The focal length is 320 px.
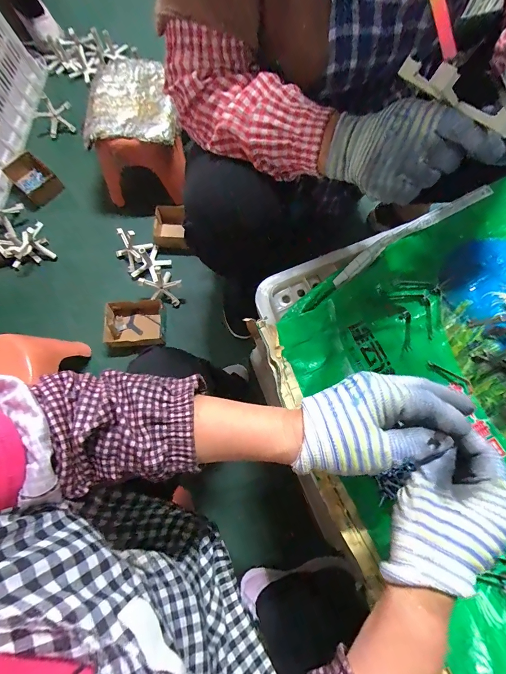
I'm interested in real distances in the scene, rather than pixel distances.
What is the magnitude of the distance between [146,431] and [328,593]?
541 mm

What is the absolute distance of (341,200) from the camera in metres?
0.643

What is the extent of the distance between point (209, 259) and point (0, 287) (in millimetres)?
593

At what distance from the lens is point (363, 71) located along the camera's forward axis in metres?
0.412

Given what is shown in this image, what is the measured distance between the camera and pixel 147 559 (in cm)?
37.7

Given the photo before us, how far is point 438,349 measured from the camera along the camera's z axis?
38.8cm

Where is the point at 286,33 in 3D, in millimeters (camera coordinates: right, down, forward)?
(39, -350, 368)

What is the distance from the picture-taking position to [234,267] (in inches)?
32.96

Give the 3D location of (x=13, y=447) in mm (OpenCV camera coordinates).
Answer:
(-170, 79, 227)

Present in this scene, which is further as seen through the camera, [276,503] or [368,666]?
[276,503]

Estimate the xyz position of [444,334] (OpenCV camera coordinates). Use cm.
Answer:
(23.6, -0.3, 39.3)

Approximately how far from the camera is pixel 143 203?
3.423 ft

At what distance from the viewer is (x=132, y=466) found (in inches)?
10.02

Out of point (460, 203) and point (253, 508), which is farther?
point (253, 508)

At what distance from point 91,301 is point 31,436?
0.772m

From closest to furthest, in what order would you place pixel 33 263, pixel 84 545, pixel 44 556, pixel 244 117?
pixel 44 556 < pixel 84 545 < pixel 244 117 < pixel 33 263

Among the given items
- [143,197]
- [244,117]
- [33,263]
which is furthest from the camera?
[143,197]

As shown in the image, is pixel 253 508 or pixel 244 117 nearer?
pixel 244 117

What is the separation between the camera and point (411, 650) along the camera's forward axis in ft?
0.696

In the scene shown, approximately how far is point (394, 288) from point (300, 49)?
32.1 cm

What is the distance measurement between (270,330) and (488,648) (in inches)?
13.92

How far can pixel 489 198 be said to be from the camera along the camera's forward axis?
0.427 m
